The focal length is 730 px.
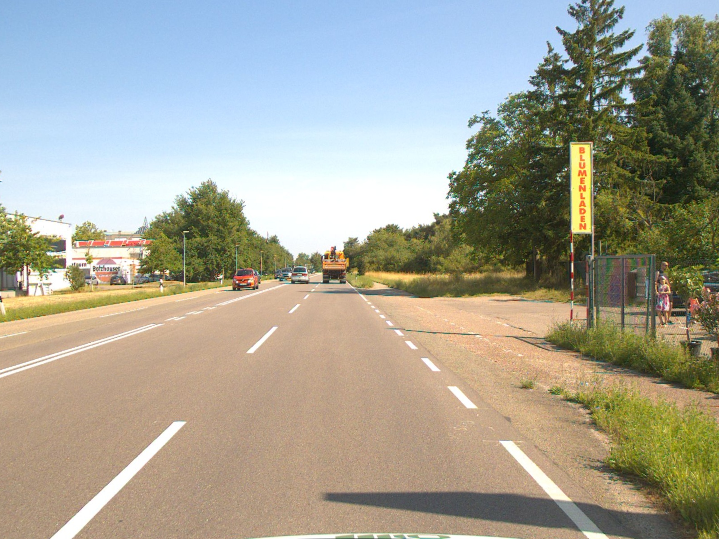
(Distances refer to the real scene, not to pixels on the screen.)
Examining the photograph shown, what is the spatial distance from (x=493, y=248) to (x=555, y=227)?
22.4 ft

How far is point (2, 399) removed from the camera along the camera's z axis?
27.2 feet

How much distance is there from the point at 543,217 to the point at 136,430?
3636cm

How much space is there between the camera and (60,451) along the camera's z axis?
19.9 feet

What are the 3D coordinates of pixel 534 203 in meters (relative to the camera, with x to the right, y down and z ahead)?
(9.89, -3.56, 40.96)

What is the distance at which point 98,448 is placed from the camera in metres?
6.15

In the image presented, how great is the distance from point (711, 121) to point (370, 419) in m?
48.4

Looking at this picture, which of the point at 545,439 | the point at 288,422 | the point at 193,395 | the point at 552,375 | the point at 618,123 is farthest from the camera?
the point at 618,123

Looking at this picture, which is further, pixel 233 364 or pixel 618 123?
pixel 618 123

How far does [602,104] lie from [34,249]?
38.5m

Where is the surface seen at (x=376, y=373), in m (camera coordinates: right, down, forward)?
(0.25, 1.44, 10.53)

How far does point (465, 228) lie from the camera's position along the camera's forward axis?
45542mm

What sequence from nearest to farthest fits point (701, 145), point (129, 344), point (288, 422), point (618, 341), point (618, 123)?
point (288, 422), point (618, 341), point (129, 344), point (618, 123), point (701, 145)

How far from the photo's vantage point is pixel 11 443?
630cm

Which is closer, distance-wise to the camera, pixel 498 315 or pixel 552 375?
pixel 552 375

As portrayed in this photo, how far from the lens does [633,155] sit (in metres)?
41.7

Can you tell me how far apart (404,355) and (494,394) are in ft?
12.8

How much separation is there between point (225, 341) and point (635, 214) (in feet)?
99.2

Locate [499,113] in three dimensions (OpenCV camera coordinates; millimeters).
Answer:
(8526, -9077, 44268)

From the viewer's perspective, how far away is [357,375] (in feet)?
34.3

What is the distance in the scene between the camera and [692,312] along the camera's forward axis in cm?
1298

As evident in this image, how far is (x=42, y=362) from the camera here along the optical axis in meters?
11.6

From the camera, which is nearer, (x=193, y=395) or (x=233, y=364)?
(x=193, y=395)
